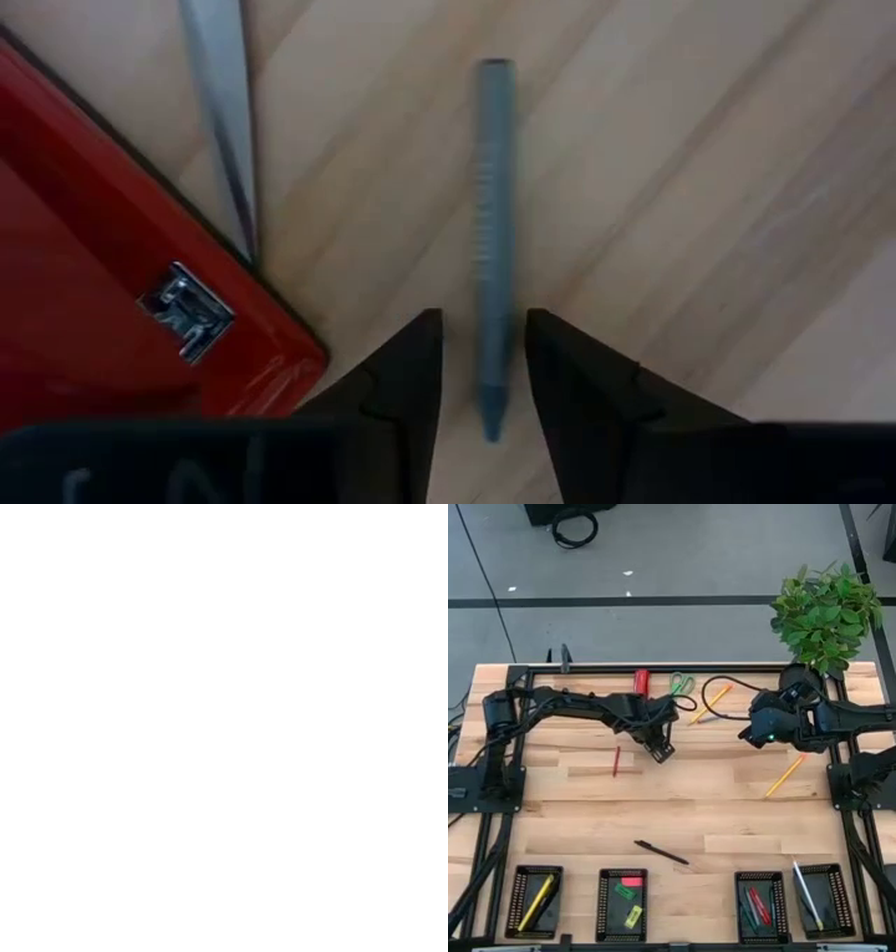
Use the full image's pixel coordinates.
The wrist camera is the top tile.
1. would 0.03 meters of forward travel leave the gripper short of the scissor blade seen at x=226, y=112
No.
2. What distance along the pointing axis separates the jaws from the grey crayon seen at x=489, y=210?
Looks like 0.006 meters.
3. In the wrist view, how should the gripper be shifted to sit in line with the grey crayon seen at x=489, y=210?
0.001 meters left and 0.029 meters up should do it.
4. Looking at the wrist feed, should the fingers be moved up or down to point at the scissor blade seen at x=226, y=112?
Up, toward the scissor blade seen at x=226, y=112.
5. Does reaching the scissor blade seen at x=226, y=112 mean moving the hand left or right?
I'd say left.
